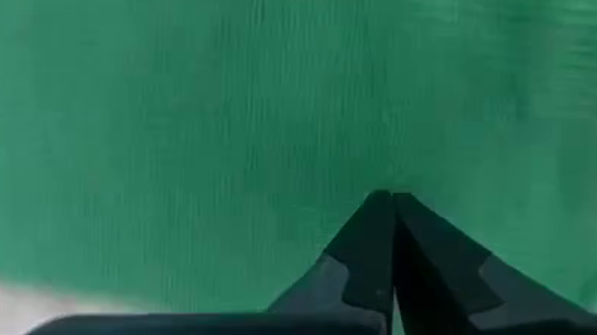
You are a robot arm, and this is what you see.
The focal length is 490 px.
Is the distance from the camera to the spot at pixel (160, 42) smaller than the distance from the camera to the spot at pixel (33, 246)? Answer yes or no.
yes
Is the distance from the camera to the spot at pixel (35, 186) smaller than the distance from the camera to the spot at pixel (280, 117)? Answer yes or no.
no
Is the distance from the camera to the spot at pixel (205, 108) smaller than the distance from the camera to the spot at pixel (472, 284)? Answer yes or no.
no
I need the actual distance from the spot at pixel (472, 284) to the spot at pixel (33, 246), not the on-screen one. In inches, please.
Somewhere around 4.5 in.
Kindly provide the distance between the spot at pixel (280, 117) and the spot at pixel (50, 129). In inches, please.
I'd say 2.3 in.
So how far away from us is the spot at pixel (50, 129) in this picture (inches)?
Estimated at 4.8 in.
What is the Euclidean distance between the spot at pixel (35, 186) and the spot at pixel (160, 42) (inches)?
Around 2.0 in, point to point.
